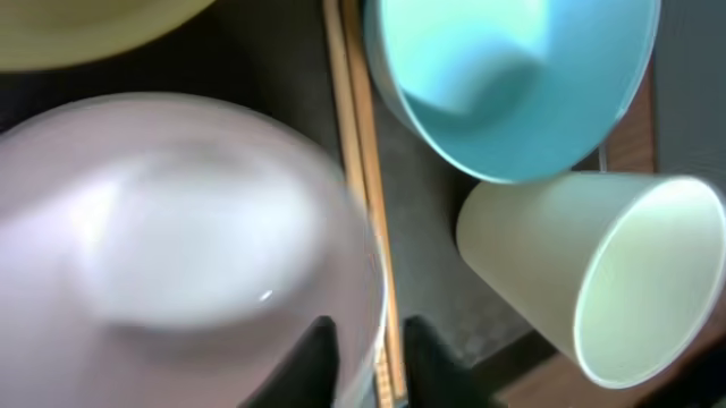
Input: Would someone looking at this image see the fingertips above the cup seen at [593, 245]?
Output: No.
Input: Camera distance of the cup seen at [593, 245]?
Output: From where the picture was taken, the cup seen at [593, 245] is about 11.4 centimeters away.
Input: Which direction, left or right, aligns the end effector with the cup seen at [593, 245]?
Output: For alignment with the cup seen at [593, 245], the direction of travel is right.
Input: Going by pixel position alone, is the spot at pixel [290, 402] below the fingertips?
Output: Yes.
